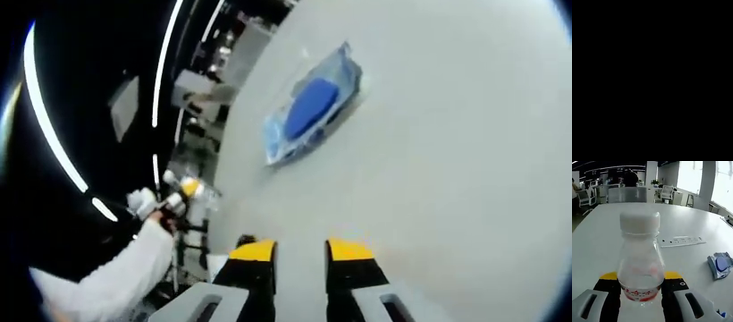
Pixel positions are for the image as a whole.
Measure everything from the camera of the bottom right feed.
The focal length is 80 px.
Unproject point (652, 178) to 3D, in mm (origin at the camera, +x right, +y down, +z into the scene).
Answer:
(130, -4166, 4268)

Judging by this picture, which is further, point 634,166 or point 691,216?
point 634,166

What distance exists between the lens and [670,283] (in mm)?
79

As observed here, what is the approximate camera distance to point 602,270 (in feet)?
0.68

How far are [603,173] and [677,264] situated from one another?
3669mm

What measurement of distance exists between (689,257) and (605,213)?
1.917ft

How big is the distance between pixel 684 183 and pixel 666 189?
4.283 feet

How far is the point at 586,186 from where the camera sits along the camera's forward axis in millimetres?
1513

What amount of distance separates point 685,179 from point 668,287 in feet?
14.08

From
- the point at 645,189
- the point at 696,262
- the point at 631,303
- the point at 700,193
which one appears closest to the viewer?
the point at 631,303

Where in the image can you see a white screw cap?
(640,221)

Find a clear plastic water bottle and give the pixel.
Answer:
(640, 260)

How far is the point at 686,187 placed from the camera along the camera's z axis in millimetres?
2936

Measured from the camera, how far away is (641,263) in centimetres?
6.9

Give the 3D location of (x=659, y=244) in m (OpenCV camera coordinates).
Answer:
(0.027, 0.011, 0.333)

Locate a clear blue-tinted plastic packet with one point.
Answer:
[721,264]

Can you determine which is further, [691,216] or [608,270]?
[691,216]

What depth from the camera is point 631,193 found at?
0.76 m

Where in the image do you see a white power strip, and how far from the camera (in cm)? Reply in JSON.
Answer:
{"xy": [682, 240], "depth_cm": 37.2}

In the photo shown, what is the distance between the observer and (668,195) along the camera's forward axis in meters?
2.79

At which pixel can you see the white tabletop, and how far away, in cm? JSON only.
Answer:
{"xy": [592, 252], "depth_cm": 24.4}

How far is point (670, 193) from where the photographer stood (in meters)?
2.76
